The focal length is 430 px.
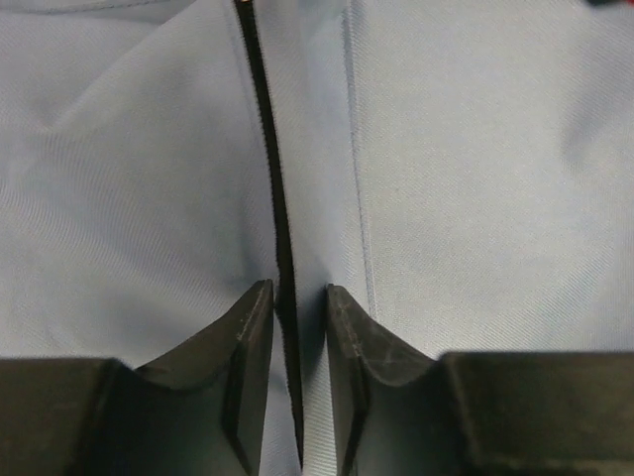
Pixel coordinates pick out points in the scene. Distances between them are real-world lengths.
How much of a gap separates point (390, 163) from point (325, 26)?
0.161 feet

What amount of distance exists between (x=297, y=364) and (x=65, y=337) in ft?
0.279

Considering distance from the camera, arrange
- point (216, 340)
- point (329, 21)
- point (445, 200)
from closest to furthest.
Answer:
point (216, 340)
point (329, 21)
point (445, 200)

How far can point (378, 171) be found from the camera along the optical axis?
0.150 meters

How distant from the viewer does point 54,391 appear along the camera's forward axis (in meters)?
0.032

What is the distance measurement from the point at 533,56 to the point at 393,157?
0.060 metres

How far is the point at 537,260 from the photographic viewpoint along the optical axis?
165 millimetres

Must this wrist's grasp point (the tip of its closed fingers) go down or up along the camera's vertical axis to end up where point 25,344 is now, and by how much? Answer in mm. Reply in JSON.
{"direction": "down", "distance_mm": 20}

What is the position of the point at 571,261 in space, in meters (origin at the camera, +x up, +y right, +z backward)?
(-0.009, 0.099, -0.169)

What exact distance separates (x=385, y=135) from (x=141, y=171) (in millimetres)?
85

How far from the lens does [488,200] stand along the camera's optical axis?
15.7 cm

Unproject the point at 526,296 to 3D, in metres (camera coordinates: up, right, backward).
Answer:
(-0.023, 0.081, -0.168)

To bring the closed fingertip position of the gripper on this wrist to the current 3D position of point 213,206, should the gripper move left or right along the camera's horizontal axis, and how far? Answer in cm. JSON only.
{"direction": "left", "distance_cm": 2.9}

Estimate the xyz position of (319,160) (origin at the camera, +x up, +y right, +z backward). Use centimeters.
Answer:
(2.6, 0.1, -14.5)

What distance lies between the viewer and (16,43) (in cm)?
13.4

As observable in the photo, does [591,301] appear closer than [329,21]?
No

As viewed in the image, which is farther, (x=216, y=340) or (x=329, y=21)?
(x=329, y=21)

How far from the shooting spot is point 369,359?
0.082 m

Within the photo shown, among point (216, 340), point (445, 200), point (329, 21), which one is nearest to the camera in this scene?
point (216, 340)

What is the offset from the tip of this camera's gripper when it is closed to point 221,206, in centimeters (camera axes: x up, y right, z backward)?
(3.0, -2.7, -0.2)

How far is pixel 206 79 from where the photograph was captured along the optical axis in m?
0.141

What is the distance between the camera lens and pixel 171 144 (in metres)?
0.146

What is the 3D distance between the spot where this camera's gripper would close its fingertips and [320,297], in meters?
0.009

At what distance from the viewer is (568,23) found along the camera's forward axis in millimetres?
148

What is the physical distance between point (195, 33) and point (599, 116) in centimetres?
14.6

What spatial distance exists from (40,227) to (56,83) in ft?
0.159

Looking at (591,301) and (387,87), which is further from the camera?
(591,301)
